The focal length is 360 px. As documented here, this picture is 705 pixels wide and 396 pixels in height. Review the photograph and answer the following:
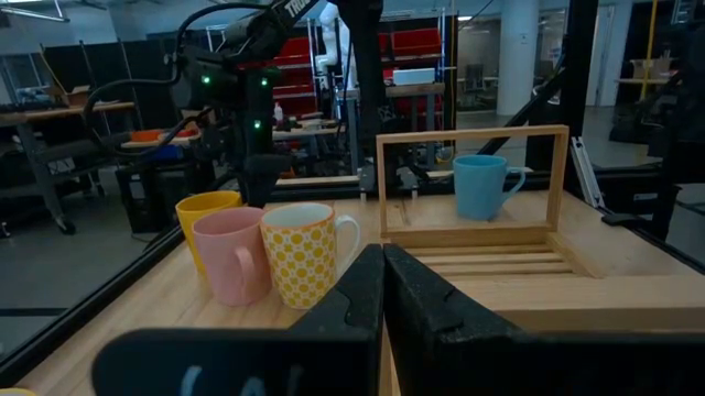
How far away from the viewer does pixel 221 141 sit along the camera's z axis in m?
0.48

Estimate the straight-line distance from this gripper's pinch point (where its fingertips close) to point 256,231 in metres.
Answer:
0.32

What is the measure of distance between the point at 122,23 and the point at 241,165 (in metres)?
5.43

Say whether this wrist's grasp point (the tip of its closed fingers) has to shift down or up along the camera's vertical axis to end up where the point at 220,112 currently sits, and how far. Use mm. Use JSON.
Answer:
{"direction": "up", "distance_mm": 138}

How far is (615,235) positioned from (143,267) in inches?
27.85

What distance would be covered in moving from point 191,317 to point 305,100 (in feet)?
14.84

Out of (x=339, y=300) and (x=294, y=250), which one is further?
(x=294, y=250)

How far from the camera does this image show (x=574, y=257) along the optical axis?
0.46 metres

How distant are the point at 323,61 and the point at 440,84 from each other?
37.42 inches

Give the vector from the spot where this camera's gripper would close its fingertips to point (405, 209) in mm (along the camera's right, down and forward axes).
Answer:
(88, -4, 583)

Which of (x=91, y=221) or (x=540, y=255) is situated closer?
(x=540, y=255)

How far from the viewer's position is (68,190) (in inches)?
150.78

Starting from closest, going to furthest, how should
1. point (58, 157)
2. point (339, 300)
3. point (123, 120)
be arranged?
point (339, 300)
point (58, 157)
point (123, 120)

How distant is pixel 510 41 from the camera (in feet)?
14.04

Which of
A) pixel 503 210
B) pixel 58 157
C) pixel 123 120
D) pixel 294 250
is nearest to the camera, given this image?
pixel 294 250

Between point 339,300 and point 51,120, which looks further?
point 51,120

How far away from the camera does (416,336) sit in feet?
0.23

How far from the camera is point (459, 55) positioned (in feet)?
14.56

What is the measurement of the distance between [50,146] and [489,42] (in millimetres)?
4980

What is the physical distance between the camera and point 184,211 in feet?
1.65

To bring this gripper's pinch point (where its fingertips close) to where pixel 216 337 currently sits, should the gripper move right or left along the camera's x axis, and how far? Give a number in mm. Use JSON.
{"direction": "left", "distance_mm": 24}

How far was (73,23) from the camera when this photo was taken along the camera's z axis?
4.34 m

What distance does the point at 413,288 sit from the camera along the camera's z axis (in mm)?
75

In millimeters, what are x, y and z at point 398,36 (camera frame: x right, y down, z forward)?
(515, -1970, 4242)

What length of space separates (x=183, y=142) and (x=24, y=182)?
5.726 feet

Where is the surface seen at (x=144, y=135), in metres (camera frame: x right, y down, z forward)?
(-2.007, -0.629, 3.381)

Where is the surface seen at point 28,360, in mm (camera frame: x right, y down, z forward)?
(-327, 159, 354)
